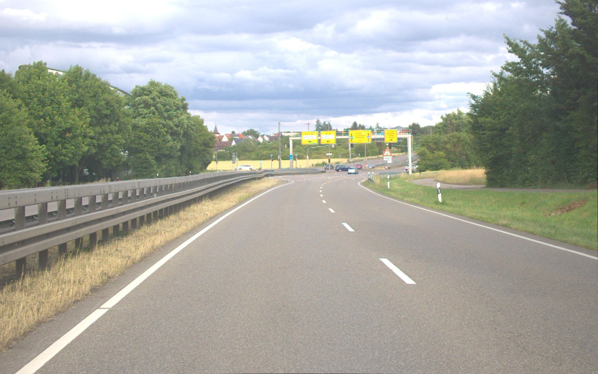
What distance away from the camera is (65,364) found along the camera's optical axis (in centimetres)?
834

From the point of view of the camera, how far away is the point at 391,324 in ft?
34.5

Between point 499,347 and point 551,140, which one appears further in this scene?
point 551,140

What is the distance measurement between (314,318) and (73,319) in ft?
7.92

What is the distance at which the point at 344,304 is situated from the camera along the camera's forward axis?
1194cm

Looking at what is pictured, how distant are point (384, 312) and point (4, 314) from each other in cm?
387

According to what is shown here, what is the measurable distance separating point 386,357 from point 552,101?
1909 inches

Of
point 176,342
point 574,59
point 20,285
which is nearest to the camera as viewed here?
point 176,342

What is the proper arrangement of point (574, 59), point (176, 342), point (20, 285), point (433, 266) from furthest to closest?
1. point (574, 59)
2. point (433, 266)
3. point (20, 285)
4. point (176, 342)

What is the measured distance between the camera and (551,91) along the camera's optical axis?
60448 mm

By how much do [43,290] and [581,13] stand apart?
44024mm

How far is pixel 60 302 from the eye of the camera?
1122 centimetres

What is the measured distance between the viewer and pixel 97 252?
57.7 feet

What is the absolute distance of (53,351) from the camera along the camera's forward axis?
8789mm

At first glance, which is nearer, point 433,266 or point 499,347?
point 499,347

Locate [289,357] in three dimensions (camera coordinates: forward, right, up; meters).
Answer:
(8.57, -0.06, -1.39)

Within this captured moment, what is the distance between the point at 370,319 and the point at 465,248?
974 centimetres

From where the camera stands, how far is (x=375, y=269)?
1593 cm

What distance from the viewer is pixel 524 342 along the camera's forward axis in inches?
369

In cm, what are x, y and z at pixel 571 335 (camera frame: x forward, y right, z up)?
(975, 251, -138)

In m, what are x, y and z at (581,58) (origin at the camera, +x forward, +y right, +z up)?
(50.02, 13.35, 5.79)

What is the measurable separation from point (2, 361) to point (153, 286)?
5.20 m

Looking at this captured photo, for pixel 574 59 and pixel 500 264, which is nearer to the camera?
pixel 500 264
